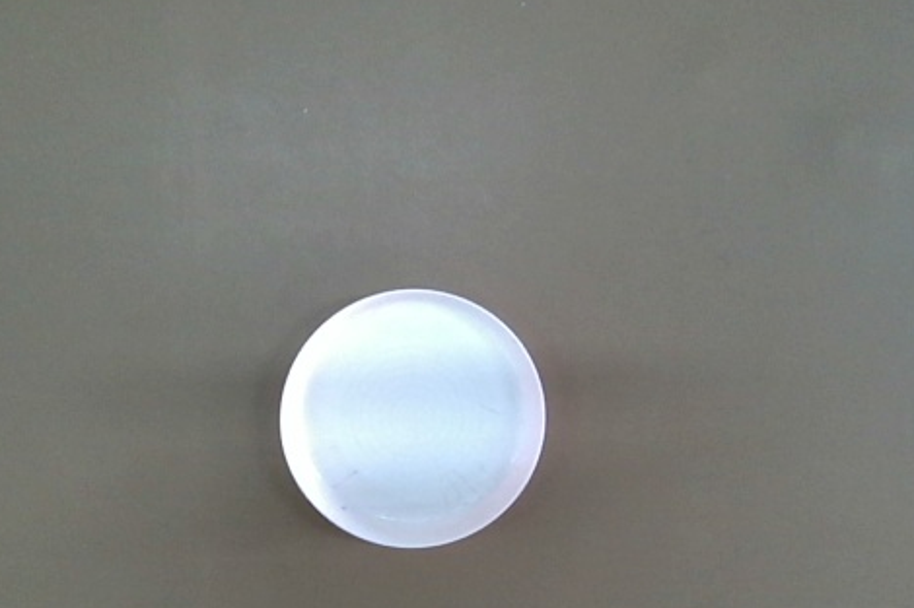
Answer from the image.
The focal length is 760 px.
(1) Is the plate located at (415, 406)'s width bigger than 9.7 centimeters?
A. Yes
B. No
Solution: A
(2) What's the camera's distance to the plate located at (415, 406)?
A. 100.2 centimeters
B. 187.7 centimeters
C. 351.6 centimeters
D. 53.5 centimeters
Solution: D
